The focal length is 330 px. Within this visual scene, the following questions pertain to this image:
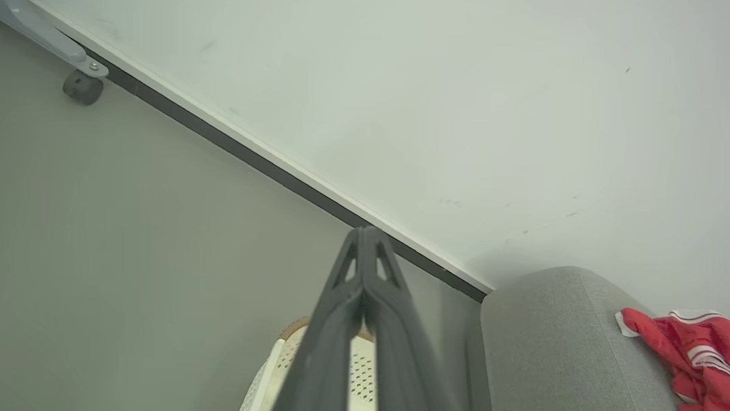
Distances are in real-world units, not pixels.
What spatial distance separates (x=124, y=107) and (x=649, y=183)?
1.052 m

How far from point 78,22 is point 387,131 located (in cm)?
60.9

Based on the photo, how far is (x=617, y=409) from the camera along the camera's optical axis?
42.8 centimetres

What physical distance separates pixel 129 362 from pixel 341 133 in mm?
512

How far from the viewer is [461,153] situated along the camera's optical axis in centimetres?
66.3

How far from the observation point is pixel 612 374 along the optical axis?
46.4cm

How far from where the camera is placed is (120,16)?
0.583 m

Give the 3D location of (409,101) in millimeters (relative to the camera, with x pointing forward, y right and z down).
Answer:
(616, 83, -191)

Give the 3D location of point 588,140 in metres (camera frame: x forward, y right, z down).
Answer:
(0.616, 0.418, -0.121)

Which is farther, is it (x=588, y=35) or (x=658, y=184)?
(x=658, y=184)

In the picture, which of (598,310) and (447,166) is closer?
(598,310)

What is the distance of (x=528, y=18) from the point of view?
0.519 meters

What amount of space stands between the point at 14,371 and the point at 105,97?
502mm

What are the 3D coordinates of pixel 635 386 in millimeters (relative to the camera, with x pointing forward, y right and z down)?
(445, 393, 262)

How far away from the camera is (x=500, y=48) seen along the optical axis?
1.795ft

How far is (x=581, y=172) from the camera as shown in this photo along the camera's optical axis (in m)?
0.653

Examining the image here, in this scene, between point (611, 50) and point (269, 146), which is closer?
point (611, 50)

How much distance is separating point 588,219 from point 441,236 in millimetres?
318

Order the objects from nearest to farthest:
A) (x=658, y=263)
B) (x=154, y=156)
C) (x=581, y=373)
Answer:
(x=581, y=373)
(x=154, y=156)
(x=658, y=263)

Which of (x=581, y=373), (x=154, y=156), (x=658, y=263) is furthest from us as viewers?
(x=658, y=263)

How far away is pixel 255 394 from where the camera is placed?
1.085ft

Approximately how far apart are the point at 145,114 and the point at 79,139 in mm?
138

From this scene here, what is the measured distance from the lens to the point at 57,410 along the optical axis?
0.337 m
